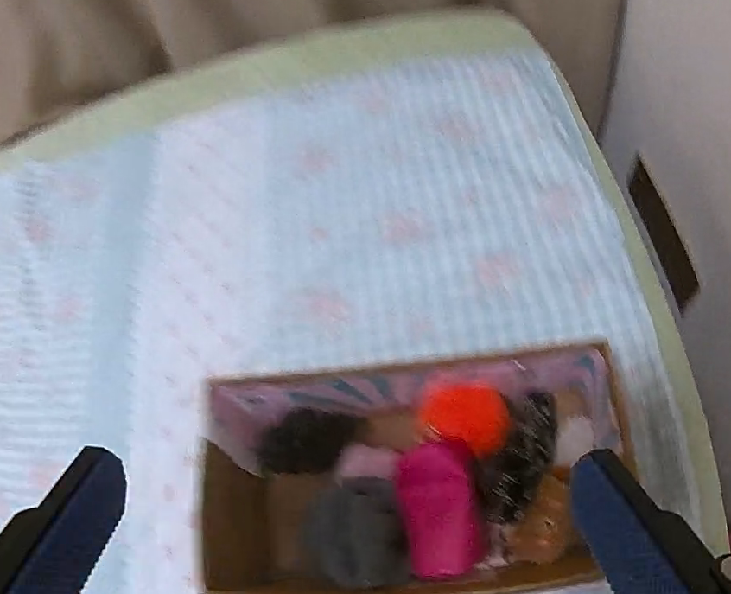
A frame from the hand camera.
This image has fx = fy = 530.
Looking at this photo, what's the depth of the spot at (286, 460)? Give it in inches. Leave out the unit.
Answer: 16.2
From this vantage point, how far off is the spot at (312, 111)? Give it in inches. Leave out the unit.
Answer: 25.4
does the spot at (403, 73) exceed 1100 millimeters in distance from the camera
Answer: no
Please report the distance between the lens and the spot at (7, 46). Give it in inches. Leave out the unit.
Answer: 25.9
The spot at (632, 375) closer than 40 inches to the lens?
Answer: yes
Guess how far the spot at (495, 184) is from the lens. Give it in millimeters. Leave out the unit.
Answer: 546
